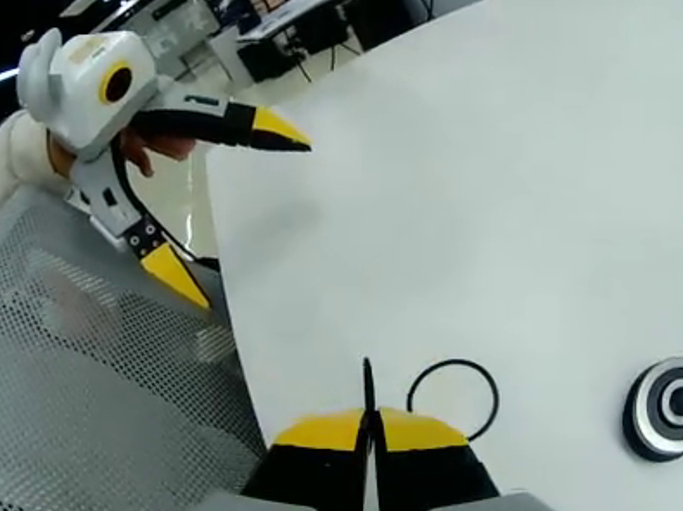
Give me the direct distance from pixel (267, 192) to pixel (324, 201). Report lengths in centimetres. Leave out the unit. 8.1
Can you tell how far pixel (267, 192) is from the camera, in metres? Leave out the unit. 0.352
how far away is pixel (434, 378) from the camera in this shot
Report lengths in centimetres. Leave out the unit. 16.6
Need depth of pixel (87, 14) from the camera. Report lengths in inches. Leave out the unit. 141.2
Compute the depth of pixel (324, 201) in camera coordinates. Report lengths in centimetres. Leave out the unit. 30.0
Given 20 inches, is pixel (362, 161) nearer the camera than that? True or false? true
